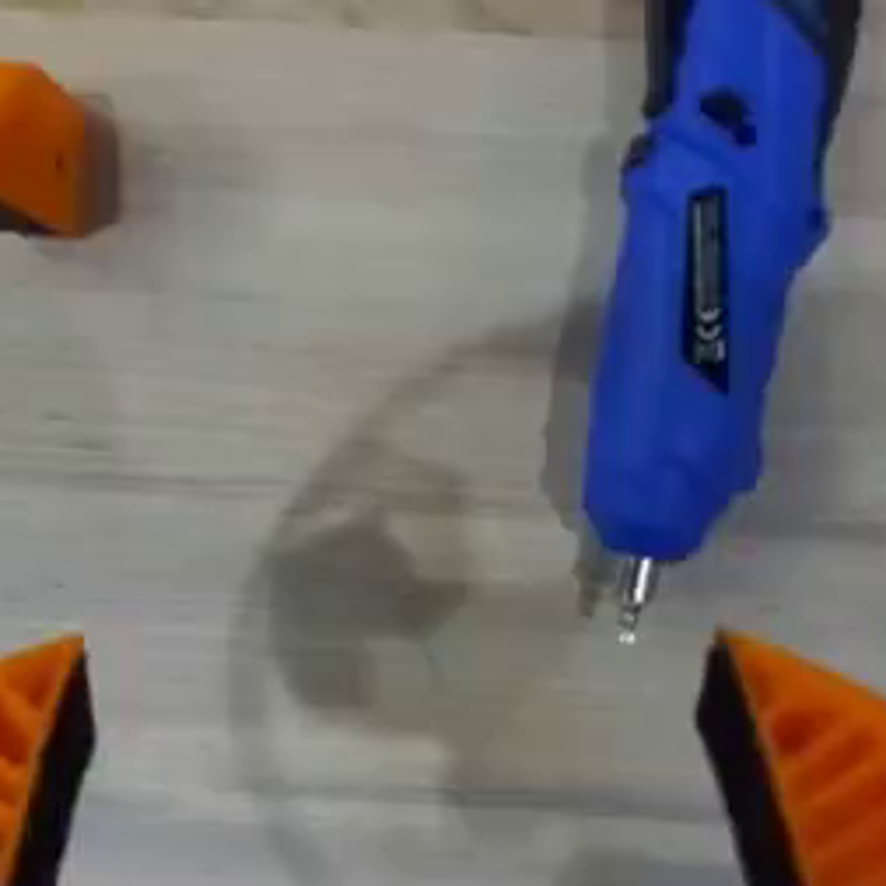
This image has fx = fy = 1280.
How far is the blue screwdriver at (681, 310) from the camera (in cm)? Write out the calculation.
Physical span ≈ 4.4 cm
Opposite edges: (610, 299), (779, 326)
Span in pixels = sqrt((779 - 610)^2 + (326 - 299)^2) = 171 px
Depth = focal length * physical span / span in pixels = 1280 * 4.4 / 171 = 32.9 cm
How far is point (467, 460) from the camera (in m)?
0.38
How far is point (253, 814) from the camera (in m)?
0.40
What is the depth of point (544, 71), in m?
0.36
